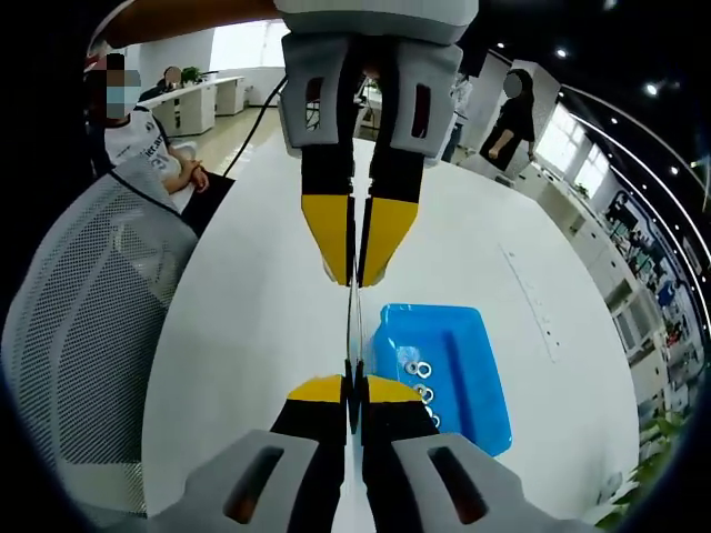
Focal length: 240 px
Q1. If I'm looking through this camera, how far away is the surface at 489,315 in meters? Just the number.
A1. 0.319

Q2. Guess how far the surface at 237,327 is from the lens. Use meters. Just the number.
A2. 0.224

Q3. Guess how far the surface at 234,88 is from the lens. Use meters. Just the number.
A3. 2.590

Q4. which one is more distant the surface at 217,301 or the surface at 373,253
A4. surface at 217,301

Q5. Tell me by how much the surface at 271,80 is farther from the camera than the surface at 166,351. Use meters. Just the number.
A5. 2.853

